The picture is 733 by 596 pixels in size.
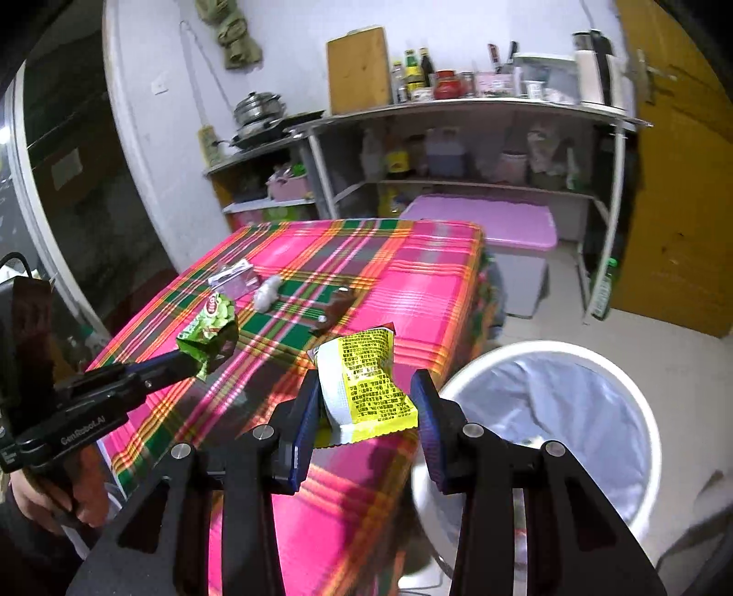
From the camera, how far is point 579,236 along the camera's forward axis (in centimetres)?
100.7

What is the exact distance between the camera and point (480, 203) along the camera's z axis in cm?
94.7

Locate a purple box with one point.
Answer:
(482, 219)

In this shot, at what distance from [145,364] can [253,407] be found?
121mm

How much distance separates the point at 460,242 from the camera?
0.391 m

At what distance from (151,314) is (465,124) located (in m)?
1.262

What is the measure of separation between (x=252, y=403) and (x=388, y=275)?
0.226 metres

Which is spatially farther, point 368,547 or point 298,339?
point 298,339

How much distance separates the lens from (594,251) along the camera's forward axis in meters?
0.840

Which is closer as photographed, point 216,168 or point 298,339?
point 298,339

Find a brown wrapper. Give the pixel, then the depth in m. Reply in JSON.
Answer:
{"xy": [337, 306], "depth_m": 0.314}

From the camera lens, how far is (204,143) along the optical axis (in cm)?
112.1

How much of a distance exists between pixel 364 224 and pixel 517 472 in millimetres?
492

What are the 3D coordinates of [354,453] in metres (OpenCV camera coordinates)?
(-0.008, 0.109, 0.192)

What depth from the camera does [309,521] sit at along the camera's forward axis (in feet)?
0.501

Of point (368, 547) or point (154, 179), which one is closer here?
point (368, 547)

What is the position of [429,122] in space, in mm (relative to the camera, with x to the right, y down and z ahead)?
(272, -776, 973)

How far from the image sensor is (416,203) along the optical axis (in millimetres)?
1041

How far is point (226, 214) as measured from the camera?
1394 millimetres

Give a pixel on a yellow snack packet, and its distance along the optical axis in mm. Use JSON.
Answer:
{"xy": [367, 383], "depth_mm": 107}

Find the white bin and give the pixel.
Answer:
[641, 412]
